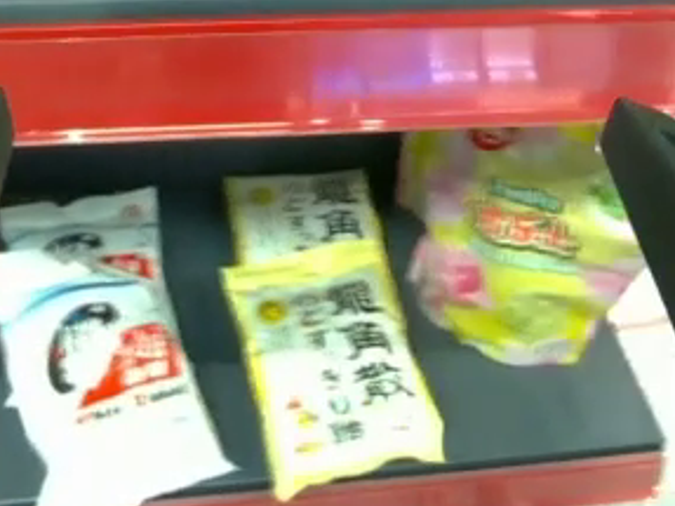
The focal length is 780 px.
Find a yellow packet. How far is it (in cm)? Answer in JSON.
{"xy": [346, 410], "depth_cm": 55.8}
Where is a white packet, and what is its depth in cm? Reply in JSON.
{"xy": [107, 401], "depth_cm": 54.0}
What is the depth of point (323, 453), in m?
0.538
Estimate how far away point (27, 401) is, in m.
0.555
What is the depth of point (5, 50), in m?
0.236
